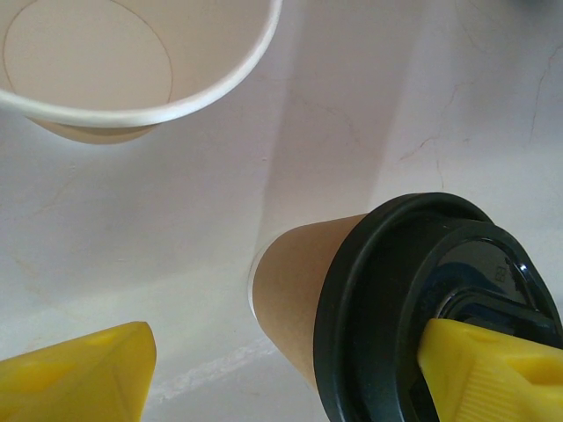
If the black lid were moved slightly rightward in the frame, would it get farther from the kraft paper cup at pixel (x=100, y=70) in the image? Answer: yes
If this photo were flipped horizontally, would the kraft paper cup appear on the right or left side of the gripper? Answer: right
If both were identical tools, which would look larger to this wrist camera, the black lid or the kraft paper cup? Answer: the black lid
Sweeping your eyes across from the left edge, would the black lid be seen before or after the midpoint? Answer: after
For a time-of-flight sensor at the lens, would the black lid or the kraft paper cup return its echo later? Answer the kraft paper cup or the black lid. Answer: the kraft paper cup
